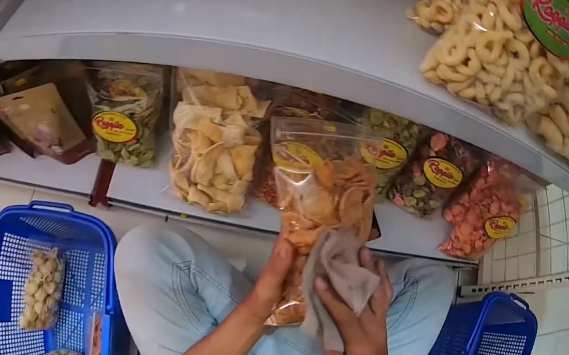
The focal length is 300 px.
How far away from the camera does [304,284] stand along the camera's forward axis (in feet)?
0.878

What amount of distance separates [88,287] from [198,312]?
380 mm

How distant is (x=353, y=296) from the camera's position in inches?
10.50

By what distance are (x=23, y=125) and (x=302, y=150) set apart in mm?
545

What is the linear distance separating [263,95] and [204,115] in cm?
11.5

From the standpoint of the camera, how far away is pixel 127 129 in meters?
0.475

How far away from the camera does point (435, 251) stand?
2.062 ft

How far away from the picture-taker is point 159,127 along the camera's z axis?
0.547 meters

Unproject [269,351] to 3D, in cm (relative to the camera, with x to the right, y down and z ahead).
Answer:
(-2.0, 30.0, 45.0)

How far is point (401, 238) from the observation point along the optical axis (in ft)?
2.015

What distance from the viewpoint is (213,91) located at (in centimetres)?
46.4

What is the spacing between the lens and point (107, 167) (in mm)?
547

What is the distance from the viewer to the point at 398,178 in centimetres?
59.8

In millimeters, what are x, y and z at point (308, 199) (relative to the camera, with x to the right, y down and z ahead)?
(24, 21, 287)

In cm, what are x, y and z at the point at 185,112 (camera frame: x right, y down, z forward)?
(-15.7, -10.7, 45.4)

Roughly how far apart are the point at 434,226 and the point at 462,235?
82 mm
